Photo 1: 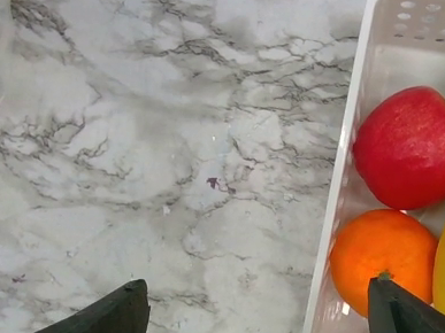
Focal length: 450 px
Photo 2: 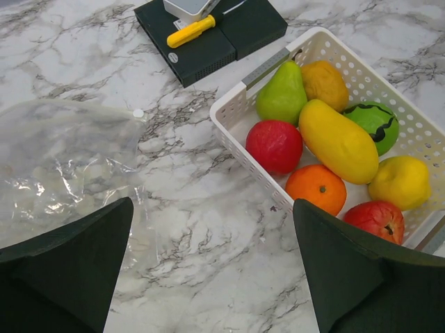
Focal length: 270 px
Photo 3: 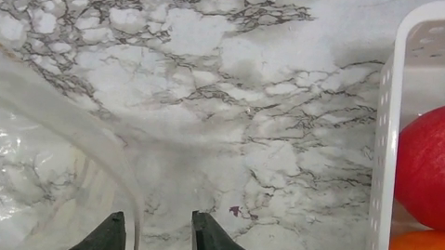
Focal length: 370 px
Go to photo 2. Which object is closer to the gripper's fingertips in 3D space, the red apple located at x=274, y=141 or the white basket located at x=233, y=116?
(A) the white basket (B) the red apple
(B) the red apple
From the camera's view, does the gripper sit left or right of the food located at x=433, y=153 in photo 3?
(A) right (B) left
(B) left
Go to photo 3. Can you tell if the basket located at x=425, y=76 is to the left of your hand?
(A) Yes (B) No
(B) No
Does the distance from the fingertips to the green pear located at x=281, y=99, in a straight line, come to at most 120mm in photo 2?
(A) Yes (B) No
(B) No
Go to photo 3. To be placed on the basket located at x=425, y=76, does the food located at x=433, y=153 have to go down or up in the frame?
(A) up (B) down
(A) up
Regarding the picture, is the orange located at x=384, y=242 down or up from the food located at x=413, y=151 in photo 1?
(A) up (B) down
(B) down
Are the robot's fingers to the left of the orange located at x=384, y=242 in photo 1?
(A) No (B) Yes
(B) Yes
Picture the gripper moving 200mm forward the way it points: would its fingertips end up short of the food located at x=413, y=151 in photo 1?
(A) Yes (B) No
(B) No
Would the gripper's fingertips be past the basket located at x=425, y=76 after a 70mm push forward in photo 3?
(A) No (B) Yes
(A) No
